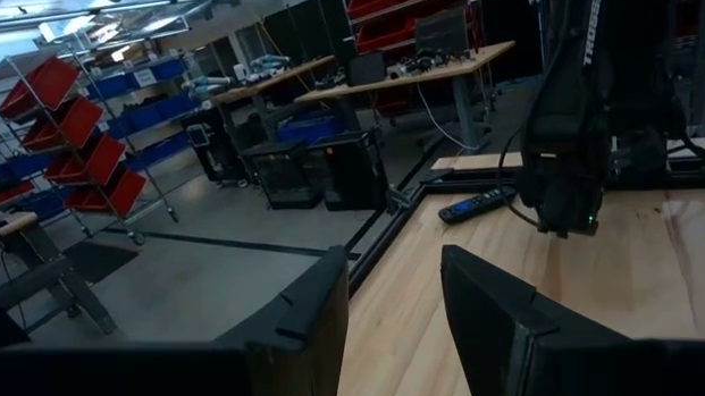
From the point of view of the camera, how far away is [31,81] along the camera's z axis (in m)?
2.943

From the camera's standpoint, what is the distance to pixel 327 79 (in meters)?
3.464

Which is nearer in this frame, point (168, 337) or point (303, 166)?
point (168, 337)

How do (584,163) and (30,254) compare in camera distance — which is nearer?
(584,163)

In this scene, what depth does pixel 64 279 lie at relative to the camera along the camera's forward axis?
222.3 centimetres

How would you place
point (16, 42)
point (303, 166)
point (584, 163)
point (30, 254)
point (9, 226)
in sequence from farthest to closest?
point (16, 42) → point (303, 166) → point (30, 254) → point (9, 226) → point (584, 163)

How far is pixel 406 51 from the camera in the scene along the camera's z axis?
3.442 m

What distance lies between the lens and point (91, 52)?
15.426 feet

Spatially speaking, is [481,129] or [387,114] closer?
[481,129]

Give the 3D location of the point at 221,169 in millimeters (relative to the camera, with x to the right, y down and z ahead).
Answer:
(-1487, -323, 4198)

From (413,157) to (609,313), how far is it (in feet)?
9.743

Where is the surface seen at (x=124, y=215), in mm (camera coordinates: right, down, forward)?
(-2104, 158, 3381)

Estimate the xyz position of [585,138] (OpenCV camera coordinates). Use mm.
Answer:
(243, -62, 379)

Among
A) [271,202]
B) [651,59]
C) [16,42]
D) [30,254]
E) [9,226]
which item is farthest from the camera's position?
[16,42]

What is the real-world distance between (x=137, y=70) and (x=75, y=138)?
2.201 metres

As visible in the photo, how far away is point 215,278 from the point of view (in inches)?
97.94

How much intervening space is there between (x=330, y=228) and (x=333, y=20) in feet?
8.988

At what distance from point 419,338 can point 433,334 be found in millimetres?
17

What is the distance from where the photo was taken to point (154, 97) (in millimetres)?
5041

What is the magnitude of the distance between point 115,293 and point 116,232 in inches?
61.06

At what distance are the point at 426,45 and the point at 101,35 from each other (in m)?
4.323

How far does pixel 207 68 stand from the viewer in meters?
5.191

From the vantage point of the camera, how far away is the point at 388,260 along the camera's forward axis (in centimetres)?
60.2
